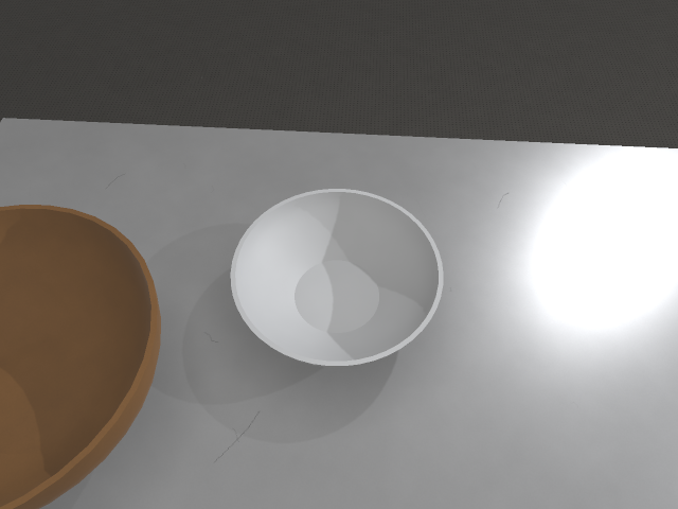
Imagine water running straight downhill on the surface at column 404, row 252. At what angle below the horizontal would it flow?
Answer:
approx. 41 degrees
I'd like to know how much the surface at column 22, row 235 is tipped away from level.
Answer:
approx. 72 degrees
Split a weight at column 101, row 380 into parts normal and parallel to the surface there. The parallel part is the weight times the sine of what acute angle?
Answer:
approx. 14 degrees
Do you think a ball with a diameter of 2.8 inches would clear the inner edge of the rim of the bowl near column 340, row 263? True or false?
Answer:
true
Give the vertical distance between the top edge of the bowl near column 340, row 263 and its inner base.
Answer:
approx. 1.3 inches
